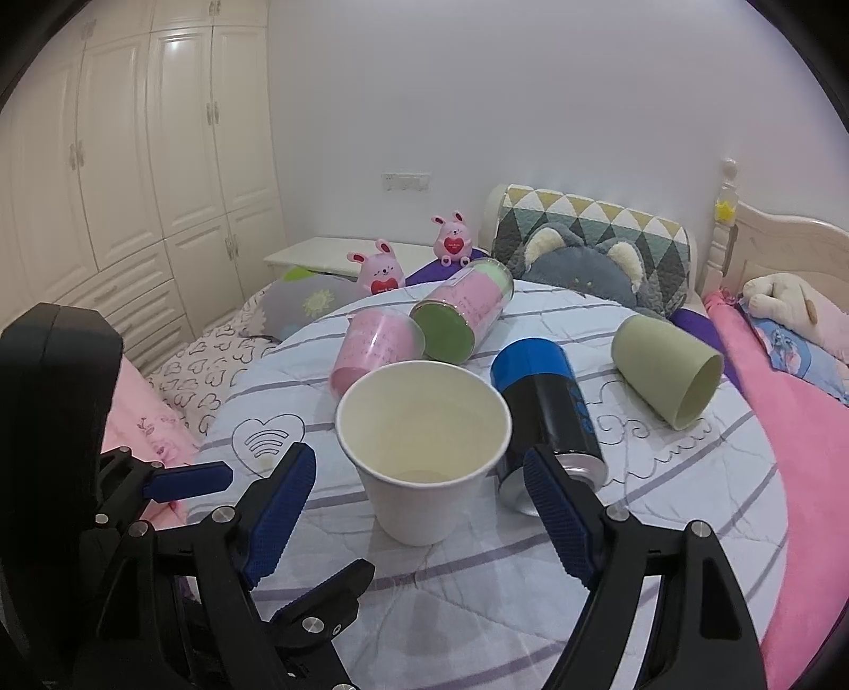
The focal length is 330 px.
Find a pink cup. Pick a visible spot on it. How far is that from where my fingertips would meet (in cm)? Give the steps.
Where the fingertips would meet: pixel (420, 454), depth: about 12.9 cm
Pink cup: pixel (378, 336), depth: about 24.9 cm
Ahead = object depth - fingertip depth = 24.9 - 12.9 = 12.0 cm
Right of the fingertips: about -3.1 cm
Down from the fingertips: about -5.7 cm
Straight-line distance = sqrt(ahead^2 + right^2 + down^2) = sqrt(12.0^2 + (-3.1)^2 + (-5.7)^2) = 13.6 cm
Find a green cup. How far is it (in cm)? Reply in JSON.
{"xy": [676, 372], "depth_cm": 20.2}
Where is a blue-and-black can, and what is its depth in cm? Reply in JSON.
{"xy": [531, 372], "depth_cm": 20.3}
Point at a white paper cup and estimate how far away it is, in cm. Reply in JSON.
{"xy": [423, 432], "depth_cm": 17.4}
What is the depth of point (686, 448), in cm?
20.2
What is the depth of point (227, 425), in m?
0.245
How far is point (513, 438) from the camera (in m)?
0.172
